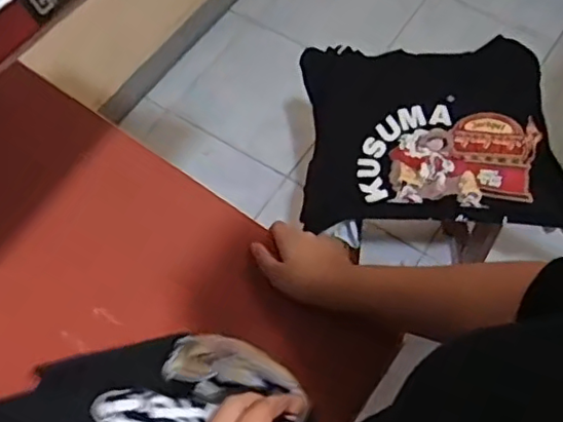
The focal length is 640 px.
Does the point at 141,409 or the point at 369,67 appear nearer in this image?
the point at 141,409

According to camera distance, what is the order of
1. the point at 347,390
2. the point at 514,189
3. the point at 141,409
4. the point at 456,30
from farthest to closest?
the point at 456,30, the point at 514,189, the point at 347,390, the point at 141,409

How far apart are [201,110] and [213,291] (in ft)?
4.034

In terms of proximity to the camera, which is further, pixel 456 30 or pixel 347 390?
pixel 456 30

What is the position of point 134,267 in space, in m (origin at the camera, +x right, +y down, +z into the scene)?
(-0.150, 0.058, 0.651)

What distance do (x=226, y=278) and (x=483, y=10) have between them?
1386 millimetres

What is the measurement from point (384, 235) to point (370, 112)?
0.487 m

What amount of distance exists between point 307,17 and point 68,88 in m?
0.698

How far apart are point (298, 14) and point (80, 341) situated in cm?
139.4

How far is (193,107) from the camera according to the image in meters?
1.808

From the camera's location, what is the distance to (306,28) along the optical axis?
6.020 ft

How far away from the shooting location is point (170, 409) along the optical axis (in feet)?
1.642

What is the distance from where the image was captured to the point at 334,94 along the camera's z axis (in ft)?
3.484

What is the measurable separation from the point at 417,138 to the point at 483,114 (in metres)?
0.104

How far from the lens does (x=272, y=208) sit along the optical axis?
161.2 cm

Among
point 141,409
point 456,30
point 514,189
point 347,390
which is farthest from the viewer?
point 456,30

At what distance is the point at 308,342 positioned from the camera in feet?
2.138

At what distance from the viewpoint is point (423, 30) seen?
178.0cm

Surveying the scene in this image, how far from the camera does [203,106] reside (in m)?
1.806

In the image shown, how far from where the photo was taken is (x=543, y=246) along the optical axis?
1361mm

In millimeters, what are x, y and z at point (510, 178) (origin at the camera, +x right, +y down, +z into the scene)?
(333, -48, 915)

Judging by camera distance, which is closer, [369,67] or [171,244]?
[171,244]

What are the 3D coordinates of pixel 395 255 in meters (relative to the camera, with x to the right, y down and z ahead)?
(0.259, 0.101, 1.438)
